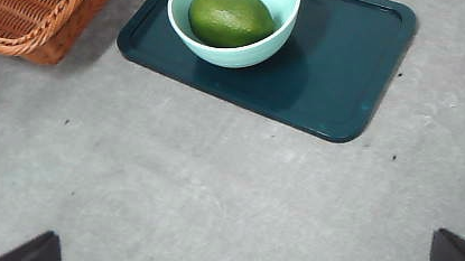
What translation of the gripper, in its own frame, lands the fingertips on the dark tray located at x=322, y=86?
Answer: 2.7 in right, 2.4 in down, 13.1 in forward.
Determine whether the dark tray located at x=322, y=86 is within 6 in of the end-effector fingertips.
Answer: No.
